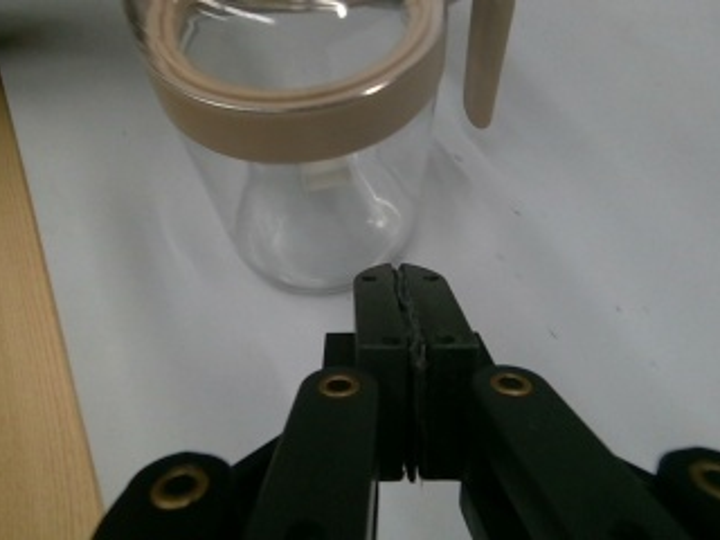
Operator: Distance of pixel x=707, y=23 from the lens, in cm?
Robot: 25.2 cm.
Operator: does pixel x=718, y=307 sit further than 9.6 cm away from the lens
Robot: Yes.
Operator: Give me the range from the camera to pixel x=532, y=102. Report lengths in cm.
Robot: 22.8 cm.
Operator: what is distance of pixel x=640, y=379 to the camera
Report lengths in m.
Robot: 0.167 m.
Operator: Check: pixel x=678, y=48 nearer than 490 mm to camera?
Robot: Yes.
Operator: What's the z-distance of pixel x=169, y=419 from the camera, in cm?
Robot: 16.3 cm.
